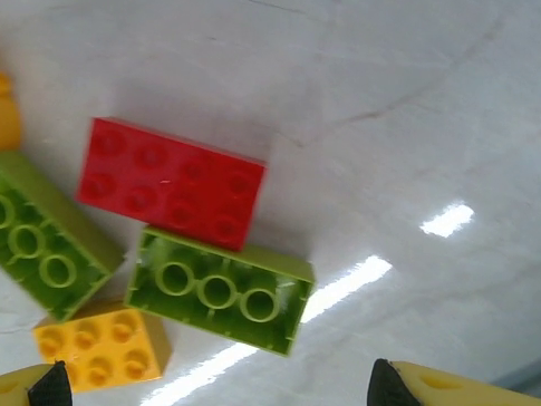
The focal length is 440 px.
If a loop walks image rows from top to bottom, which of the yellow brick at [99, 349] or the red brick at [171, 183] does it hit last?
The yellow brick
If the robot shifts sideways to the camera's right, does it go away from or toward the yellow brick at [99, 349]?
Away from
